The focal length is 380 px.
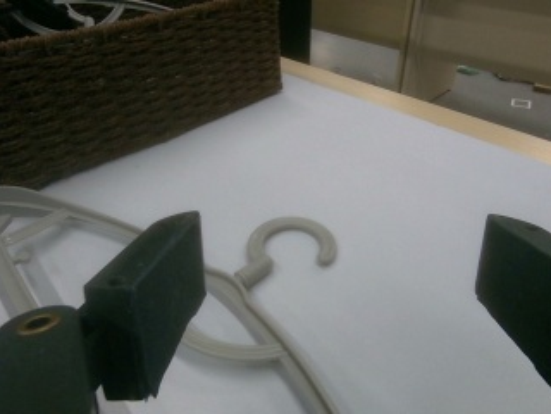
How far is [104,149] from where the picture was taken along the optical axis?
0.378 meters

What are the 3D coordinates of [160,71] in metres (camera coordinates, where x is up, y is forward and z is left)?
(0.135, 0.384, 0.114)

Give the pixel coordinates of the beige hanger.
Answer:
(259, 278)

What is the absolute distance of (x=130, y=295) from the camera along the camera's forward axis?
0.067 meters

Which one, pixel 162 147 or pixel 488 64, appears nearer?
pixel 162 147

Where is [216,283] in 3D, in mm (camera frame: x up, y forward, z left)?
(-51, 254, 39)

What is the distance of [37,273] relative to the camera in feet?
0.902

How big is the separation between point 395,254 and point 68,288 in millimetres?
227

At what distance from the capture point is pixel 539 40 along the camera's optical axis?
125.2cm

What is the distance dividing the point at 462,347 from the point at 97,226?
27.8cm

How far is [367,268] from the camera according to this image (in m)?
0.260

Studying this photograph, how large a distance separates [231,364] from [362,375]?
7.3 centimetres

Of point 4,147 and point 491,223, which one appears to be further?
point 4,147

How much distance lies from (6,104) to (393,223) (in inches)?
12.71

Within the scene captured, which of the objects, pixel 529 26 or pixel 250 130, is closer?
pixel 250 130

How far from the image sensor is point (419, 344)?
21.2 cm

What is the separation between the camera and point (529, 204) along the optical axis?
0.987 ft

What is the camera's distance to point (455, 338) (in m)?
0.212
